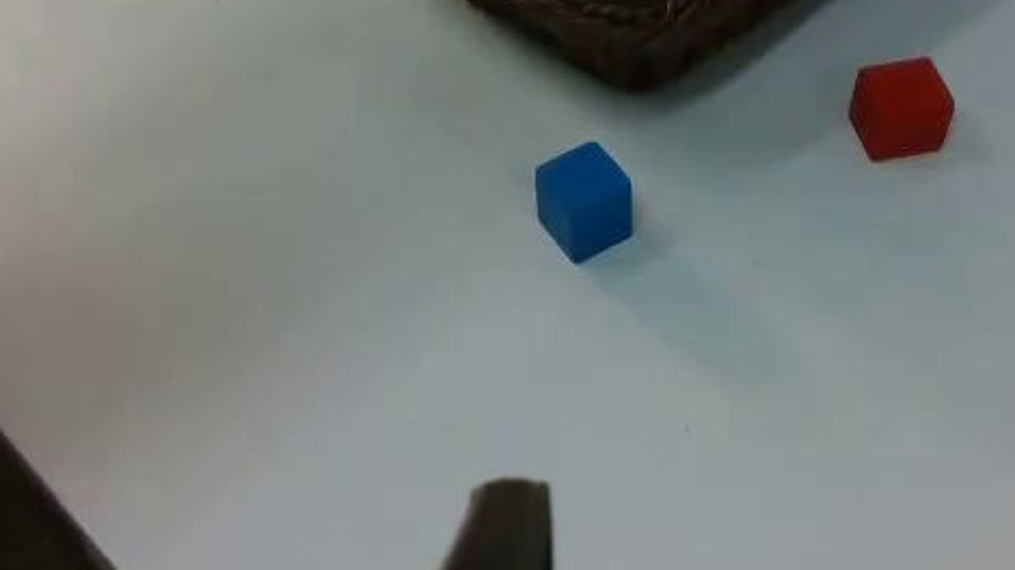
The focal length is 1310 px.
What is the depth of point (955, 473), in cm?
43.7
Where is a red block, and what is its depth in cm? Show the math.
Location: (903, 102)
Opposite edges: (852, 118), (954, 99)
Span in pixels = sqrt((954 - 852)^2 + (118 - 99)^2) = 104 px
True span ≈ 4.0 cm
Distance from the camera = focal length * true span / span in pixels = 1310 * 4.0 / 104 = 50.4 cm
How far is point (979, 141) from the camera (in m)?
0.538
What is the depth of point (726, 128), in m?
0.549
